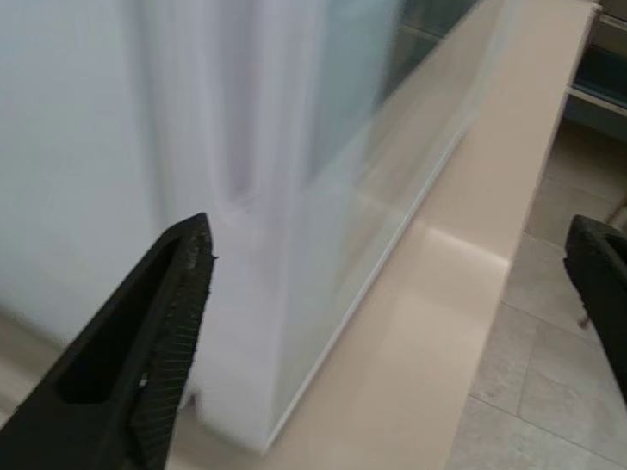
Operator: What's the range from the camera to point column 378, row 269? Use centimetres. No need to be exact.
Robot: Roughly 40 centimetres from the viewpoint.
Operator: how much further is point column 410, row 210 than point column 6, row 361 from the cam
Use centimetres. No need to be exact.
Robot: About 12 centimetres.
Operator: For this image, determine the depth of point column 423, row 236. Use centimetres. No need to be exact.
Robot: About 44 centimetres from the camera.
